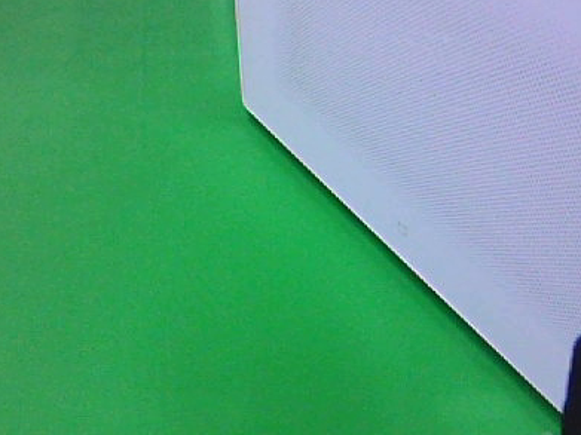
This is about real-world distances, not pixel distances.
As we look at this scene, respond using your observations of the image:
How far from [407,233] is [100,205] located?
0.687 ft

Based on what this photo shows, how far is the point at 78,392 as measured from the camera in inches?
15.89

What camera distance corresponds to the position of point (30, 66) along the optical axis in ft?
1.943

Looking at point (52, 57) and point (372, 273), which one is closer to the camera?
point (372, 273)

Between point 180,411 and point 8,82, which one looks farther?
point 8,82

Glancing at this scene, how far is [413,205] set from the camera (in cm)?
39.8

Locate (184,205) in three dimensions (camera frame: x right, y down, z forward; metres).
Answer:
(-0.071, -0.008, 0.491)

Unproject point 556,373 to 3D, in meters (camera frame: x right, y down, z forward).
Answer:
(0.130, 0.076, 0.366)

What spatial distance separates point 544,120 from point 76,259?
0.301 metres

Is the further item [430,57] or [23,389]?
[23,389]

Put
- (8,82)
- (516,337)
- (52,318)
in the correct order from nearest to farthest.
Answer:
(516,337), (52,318), (8,82)

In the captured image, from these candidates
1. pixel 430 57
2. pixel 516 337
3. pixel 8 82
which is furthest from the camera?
pixel 8 82

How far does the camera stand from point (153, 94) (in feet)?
1.857

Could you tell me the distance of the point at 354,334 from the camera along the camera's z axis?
0.424 metres

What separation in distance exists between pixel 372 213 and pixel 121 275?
0.160 metres

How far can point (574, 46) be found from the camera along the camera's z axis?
10.05 inches

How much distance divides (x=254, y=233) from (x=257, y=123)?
10.4cm

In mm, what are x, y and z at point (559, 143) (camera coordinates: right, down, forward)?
(103, -29, 285)

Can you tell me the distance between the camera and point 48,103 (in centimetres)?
56.2

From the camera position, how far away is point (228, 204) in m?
0.490

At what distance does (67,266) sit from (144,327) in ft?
0.234

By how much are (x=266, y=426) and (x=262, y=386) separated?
2.3 cm

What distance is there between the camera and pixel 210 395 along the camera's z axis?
0.401 meters
